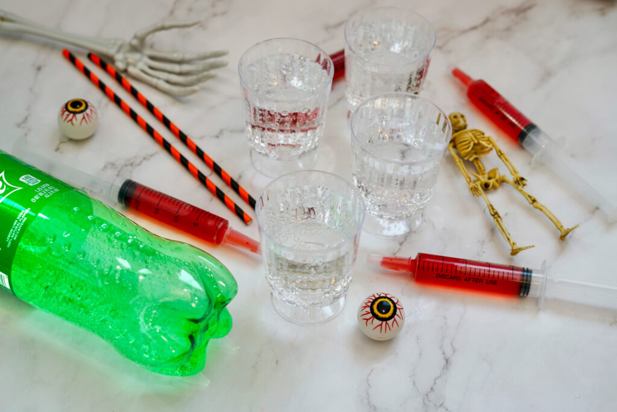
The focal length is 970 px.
the clear shot glass seen at x=309, y=243 aperture needed: 6 centimeters
the clear shot glass seen at x=309, y=243 vs the striped drinking straw seen at x=158, y=137 (larger): the striped drinking straw
the clear shot glass seen at x=309, y=243 z-depth: 64 centimeters
length estimate for the syringe with red liquid seen at x=141, y=199: 18 centimeters
